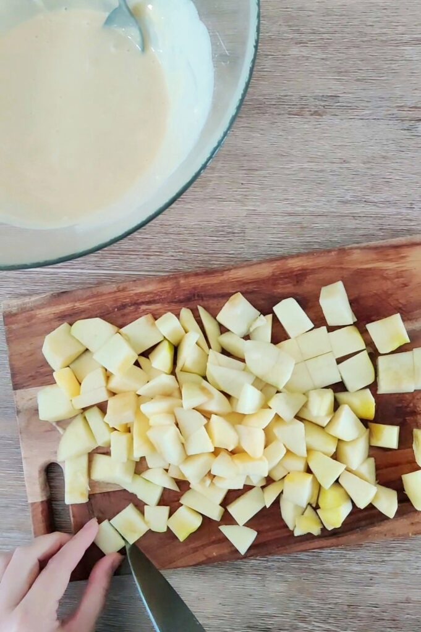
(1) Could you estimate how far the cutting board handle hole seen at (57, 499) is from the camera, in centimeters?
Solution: 55.4 cm.
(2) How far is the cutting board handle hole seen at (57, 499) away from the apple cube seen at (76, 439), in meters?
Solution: 0.048 m.
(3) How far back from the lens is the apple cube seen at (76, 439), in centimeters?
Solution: 53.5 cm.
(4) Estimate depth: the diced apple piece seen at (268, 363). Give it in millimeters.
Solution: 521 mm.
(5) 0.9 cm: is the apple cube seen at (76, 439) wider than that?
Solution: Yes.
